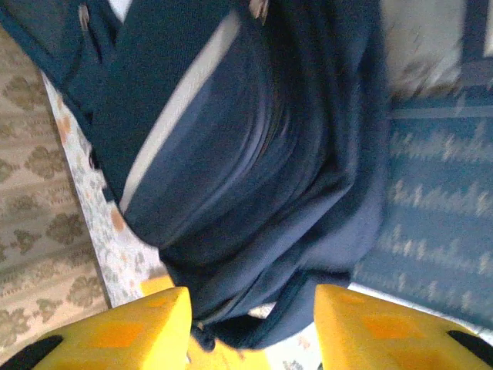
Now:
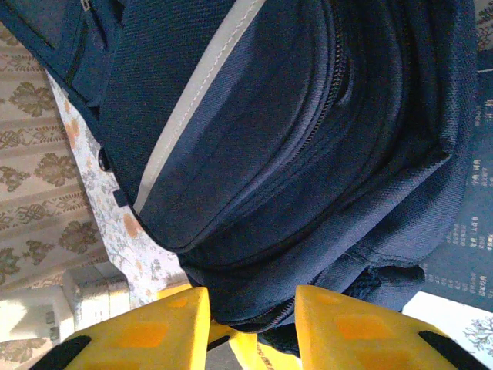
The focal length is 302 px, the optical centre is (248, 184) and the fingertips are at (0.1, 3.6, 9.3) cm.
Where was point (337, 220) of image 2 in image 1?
[274, 228]
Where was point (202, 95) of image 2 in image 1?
[174, 120]
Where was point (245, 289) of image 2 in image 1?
[207, 284]
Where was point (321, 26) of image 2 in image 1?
[262, 82]
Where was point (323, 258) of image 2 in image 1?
[264, 259]
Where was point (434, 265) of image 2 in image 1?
[367, 267]
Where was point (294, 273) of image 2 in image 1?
[242, 271]
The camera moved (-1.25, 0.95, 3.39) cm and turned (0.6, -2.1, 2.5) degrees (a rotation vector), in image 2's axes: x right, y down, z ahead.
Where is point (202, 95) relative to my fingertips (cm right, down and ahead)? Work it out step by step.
Same point in image 1: (174, 120)
Lens distortion: small
Corrected for the turn = (174, 120) rotated by (-0.6, 2.1, -2.5) degrees = (183, 127)
Disparity in y = 127 - 95 = 32 px
Pixels from centre = 127 - 184 = -57 px
Depth = (focal length * move down - pixels from centre * move ahead) / disparity = (302 * 0.95 - (-57) * 3.39) / 32 = (286.9 - (-193.23)) / 32 = 480.13 / 32 = 15.0 cm
Right of the camera = (x - centre x) * depth / focal length = (202 - 248) * 15.0 / 302 = -2.3 cm
Down from the camera = (y - centre y) * depth / focal length = (95 - 184) * 15.0 / 302 = -4.4 cm
Offset = (right, down, depth) - fingertips = (-2.3, -4.4, 15.0) - (0.1, 3.6, 9.3) = (-2.4, -8.0, 5.7) cm
If I closed now, would that point be between the fingertips? no
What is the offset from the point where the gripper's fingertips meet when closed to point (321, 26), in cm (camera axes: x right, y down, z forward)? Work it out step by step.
Same point in image 1: (262, 82)
Lens distortion: small
Corrected for the turn = (262, 82) rotated by (-0.6, 2.1, -2.5) degrees = (269, 85)
Disparity in y = 85 - 26 = 59 px
Pixels from centre = 85 - 184 = -99 px
Depth = (focal length * move down - pixels from centre * move ahead) / disparity = (302 * 0.95 - (-99) * 3.39) / 59 = (286.9 - (-335.61)) / 59 = 622.51 / 59 = 10.6 cm
Right of the camera = (x - centre x) * depth / focal length = (321 - 248) * 10.6 / 302 = 2.6 cm
Down from the camera = (y - centre y) * depth / focal length = (26 - 184) * 10.6 / 302 = -5.5 cm
Offset = (right, down, depth) - fingertips = (2.6, -5.5, 10.6) - (0.1, 3.6, 9.3) = (2.5, -9.1, 1.3) cm
If I closed now, would that point be between the fingertips? no
